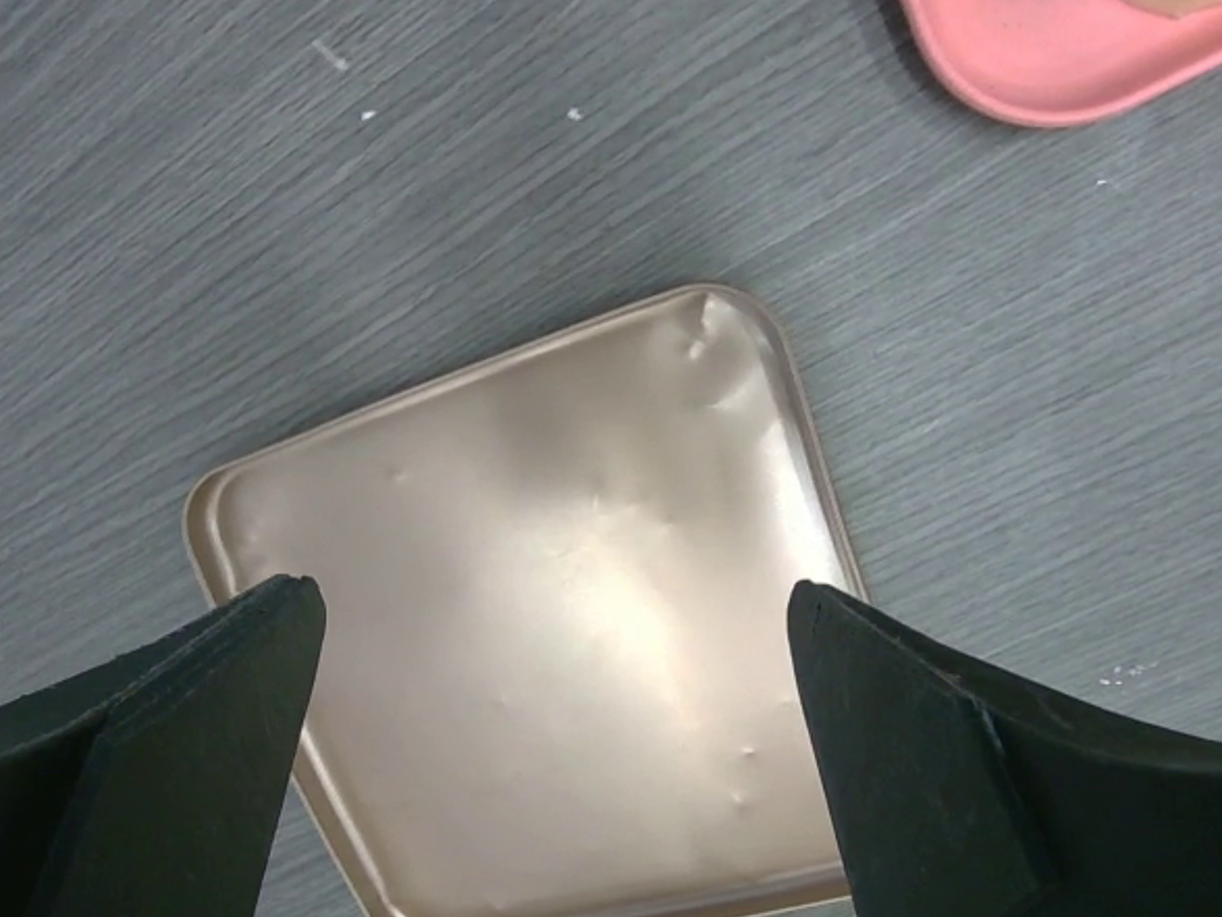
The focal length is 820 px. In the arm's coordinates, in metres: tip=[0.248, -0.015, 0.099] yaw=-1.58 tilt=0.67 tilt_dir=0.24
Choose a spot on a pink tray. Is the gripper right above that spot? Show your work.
Pink tray: at (1038, 59)
Where the gripper would land: (612, 491)
Error right in the image: about 0.097 m
Error up in the image: about 0.107 m
Image right, in the arm's axes = (cos(yaw), sin(yaw)) = (cos(-1.58), sin(-1.58)) = (-0.009, -1.000)
Image up, in the arm's axes = (-sin(yaw), cos(yaw)) = (1.000, -0.009)
Move = error right * image right + error up * image up = 0.097 * (-0.009, -1.000) + 0.107 * (1.000, -0.009) = (0.106, -0.098) m
Goal = tip + move = (0.248, -0.015) + (0.106, -0.098) = (0.354, -0.113) m
Length of the move = sqrt(0.106^2 + (-0.098)^2) = 0.144 m
Lined up (within 0.02 m)? 0.144 >= 0.02, so no
